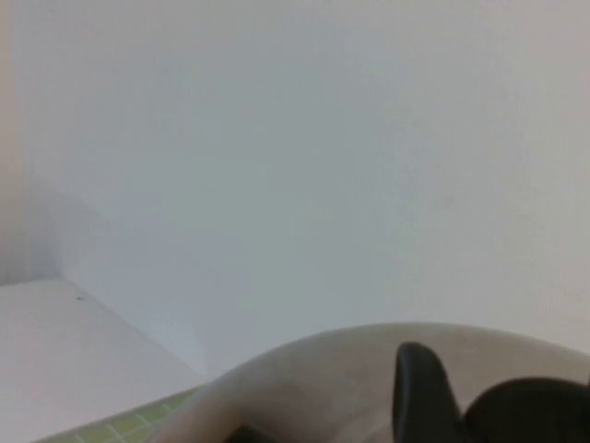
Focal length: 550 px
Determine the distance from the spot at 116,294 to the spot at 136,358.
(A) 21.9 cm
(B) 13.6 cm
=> (B) 13.6 cm
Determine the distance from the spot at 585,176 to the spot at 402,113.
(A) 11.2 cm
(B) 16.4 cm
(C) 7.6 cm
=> (B) 16.4 cm
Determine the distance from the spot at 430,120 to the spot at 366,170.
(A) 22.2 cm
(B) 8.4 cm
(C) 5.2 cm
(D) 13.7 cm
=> (B) 8.4 cm
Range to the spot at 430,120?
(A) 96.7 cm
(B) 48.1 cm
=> (B) 48.1 cm
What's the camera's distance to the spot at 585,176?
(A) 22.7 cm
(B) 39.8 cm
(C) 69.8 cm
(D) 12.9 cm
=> (B) 39.8 cm
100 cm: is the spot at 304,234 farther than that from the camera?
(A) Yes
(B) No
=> (B) No
